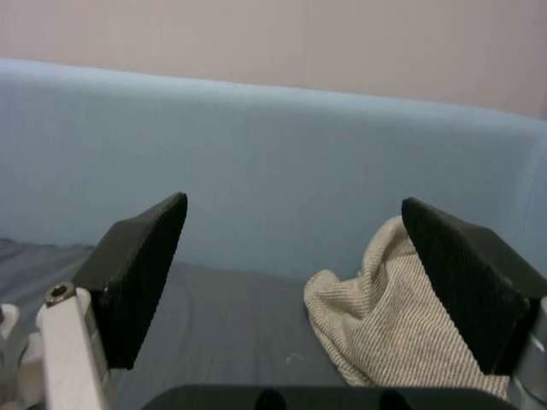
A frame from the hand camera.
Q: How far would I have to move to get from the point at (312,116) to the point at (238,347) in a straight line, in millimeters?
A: About 447 mm.
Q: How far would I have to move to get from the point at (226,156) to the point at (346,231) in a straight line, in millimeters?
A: About 353 mm.
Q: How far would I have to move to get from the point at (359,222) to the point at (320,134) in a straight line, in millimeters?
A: About 203 mm.
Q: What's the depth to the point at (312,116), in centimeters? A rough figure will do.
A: About 70 cm.
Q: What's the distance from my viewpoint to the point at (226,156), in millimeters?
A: About 727 mm.
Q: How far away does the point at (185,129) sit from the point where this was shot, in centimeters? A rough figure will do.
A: About 72 cm.
